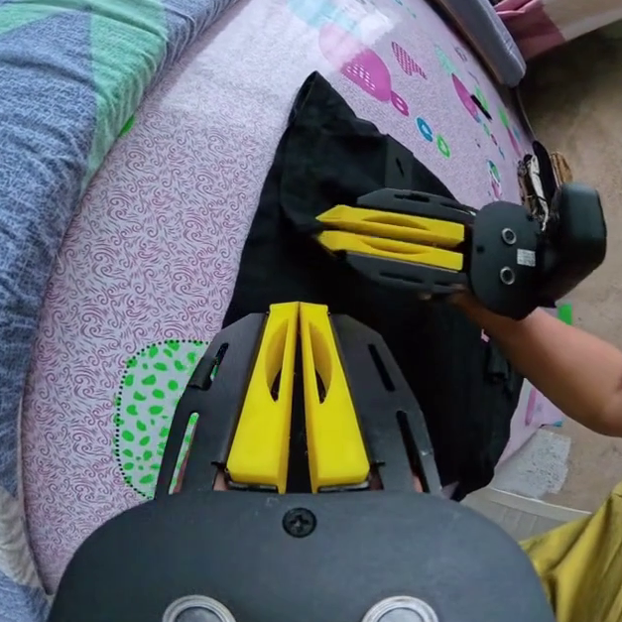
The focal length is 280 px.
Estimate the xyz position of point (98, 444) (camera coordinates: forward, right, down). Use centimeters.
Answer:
(13.4, -13.5, 8.5)

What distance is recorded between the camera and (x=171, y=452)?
0.215ft

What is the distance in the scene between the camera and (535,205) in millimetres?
722

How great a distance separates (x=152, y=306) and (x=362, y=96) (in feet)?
1.198

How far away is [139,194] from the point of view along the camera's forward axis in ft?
0.519

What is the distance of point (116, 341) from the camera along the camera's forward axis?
0.486 feet

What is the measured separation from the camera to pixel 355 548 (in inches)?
1.63

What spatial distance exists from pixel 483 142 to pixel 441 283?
724mm

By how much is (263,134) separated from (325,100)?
88mm

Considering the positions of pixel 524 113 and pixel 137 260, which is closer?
pixel 137 260

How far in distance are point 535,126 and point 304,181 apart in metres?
1.732

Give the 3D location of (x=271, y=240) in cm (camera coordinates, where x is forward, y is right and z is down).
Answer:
(21.0, -3.1, -5.4)

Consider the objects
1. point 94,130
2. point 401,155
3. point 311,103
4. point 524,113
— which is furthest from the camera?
point 524,113

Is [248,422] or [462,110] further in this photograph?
[462,110]

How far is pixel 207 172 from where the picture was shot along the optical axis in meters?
0.187

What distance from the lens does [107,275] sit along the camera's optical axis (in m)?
0.146

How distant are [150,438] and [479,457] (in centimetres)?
47.9

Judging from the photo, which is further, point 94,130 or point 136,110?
point 136,110

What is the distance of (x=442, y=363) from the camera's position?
1.093 ft

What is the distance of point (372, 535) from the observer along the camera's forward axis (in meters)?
0.043

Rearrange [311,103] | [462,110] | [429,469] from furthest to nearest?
[462,110] > [311,103] > [429,469]

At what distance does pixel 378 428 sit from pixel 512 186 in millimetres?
1010

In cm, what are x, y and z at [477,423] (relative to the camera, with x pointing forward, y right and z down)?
(38.5, 27.2, 18.3)
